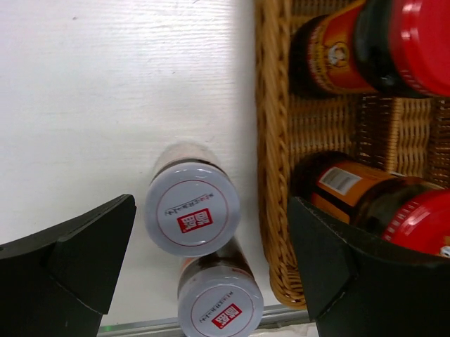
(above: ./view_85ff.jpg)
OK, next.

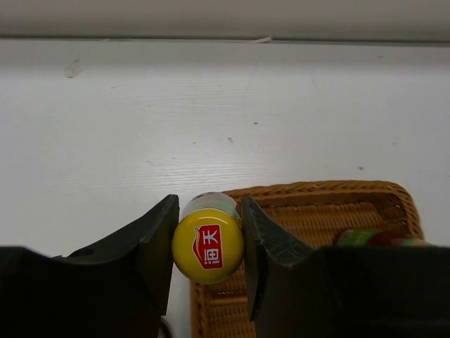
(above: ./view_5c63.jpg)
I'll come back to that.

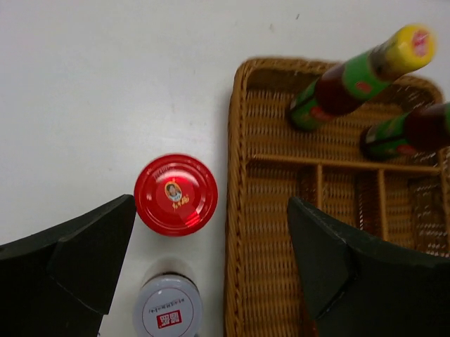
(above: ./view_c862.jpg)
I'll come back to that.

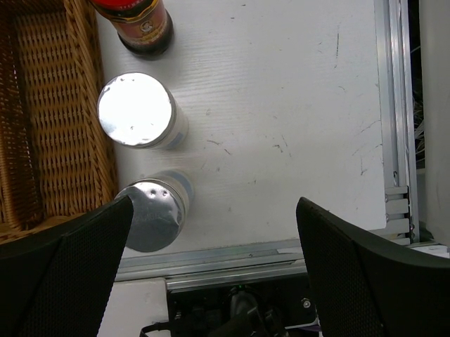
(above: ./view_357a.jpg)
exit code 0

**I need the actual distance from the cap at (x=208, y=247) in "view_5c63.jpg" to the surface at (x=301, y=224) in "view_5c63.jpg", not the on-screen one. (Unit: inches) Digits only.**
12.0

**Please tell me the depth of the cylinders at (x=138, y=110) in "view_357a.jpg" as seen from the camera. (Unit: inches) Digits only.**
8.2

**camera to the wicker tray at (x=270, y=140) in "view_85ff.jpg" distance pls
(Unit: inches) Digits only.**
8.0

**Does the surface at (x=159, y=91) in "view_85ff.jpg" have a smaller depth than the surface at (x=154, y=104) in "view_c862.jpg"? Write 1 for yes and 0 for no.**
1

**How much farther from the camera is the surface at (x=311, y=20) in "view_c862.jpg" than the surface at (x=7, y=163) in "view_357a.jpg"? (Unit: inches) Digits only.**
5.1

